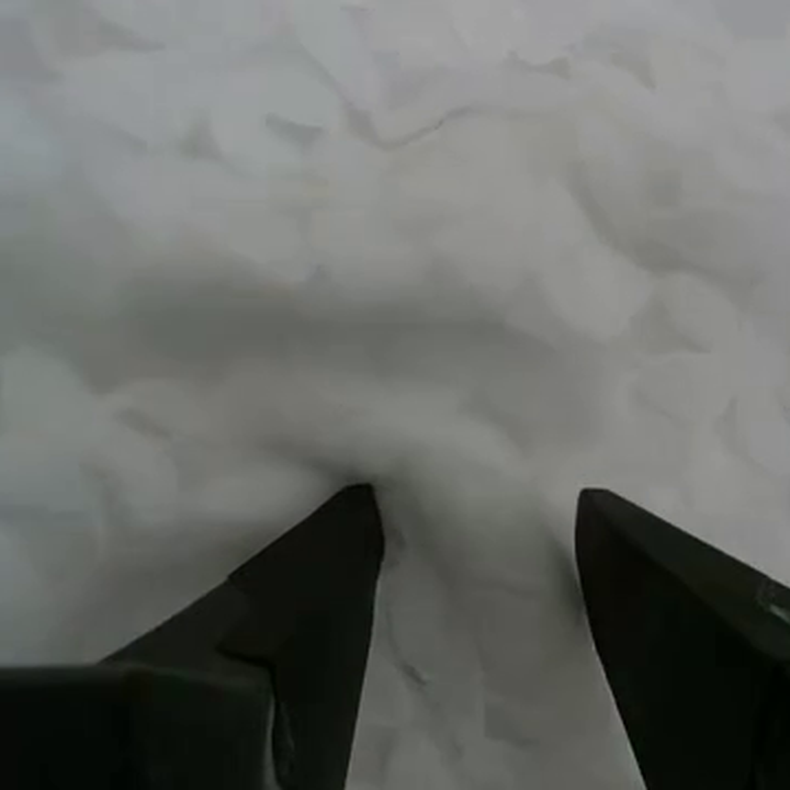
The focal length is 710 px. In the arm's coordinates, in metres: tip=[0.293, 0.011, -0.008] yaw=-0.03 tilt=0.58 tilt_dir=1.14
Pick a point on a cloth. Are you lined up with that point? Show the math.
Cloth: pixel (479, 527)
Where the gripper would land: (471, 526)
Offset right in the picture ≈ 0.001 m
Offset up in the picture ≈ 0.000 m
Picture right, in the arm's axes = (cos(yaw), sin(yaw)) = (cos(-0.03), sin(-0.03)) = (1.000, -0.030)
Picture up, in the arm's axes = (-sin(yaw), cos(yaw)) = (0.030, 1.000)
Move = offset right × picture right + offset up × picture up = 0.001 × (1.000, -0.030) + 0.000 × (0.030, 1.000) = (0.001, 0.000) m
New position = tip + move = (0.293, 0.011) + (0.001, 0.000) = (0.294, 0.011) m
Distance to move = √(0.001² + 0.000²) = 0.001 m
Lined up (within 0.02 m)? 0.001 < 0.02, so yes
